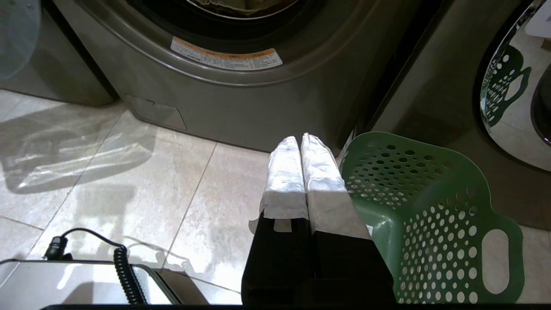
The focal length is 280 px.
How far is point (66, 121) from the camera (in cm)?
91.2
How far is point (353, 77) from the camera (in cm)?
52.6
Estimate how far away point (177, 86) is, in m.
0.671
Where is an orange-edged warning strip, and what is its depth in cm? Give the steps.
Position in the image: (225, 58)
Edge pixels: (171, 49), (282, 63)
Apparent span = √((282 − 171)² + (63 − 49)²) = 112 px
Actual span ≈ 24.7 cm
Distance from the camera = focal length × actual span / apparent span = 280 × 24.7 / 112 = 61.8 cm
